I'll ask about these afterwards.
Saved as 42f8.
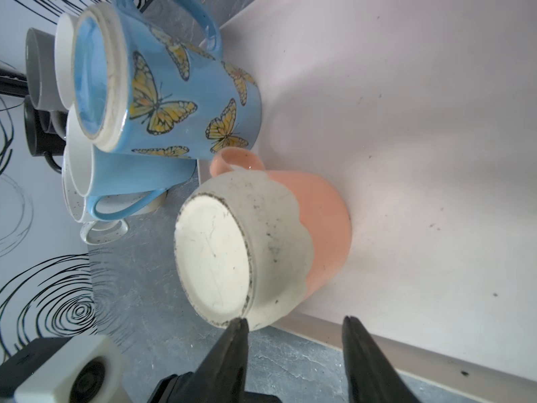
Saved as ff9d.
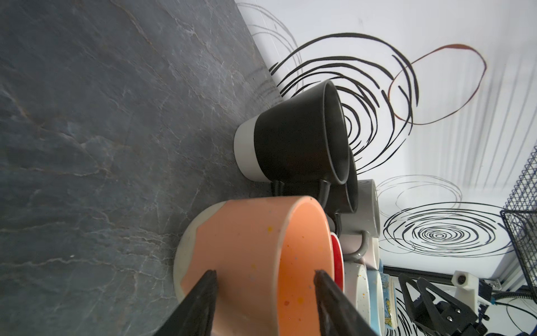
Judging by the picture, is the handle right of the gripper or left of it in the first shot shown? left
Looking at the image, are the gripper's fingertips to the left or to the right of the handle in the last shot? left
